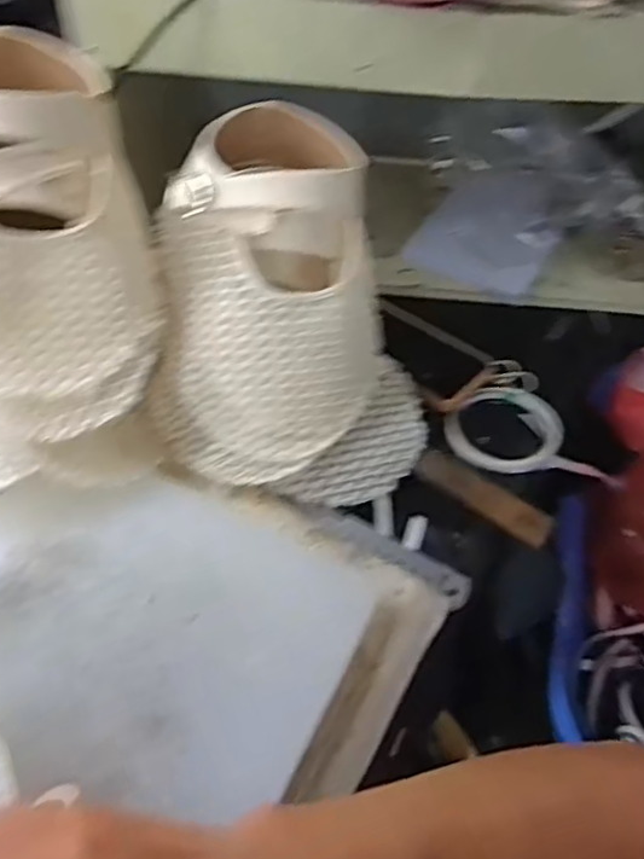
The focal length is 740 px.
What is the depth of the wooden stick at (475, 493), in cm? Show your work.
Edge pixels: (420, 457), (549, 537)
Real size ≈ 11.3 cm
Apparent size = √((549 − 420)² + (537 − 457)²) = 152 px
Depth = focal length × real size / apparent size = 740 × 11.3 / 152 = 55.0 cm
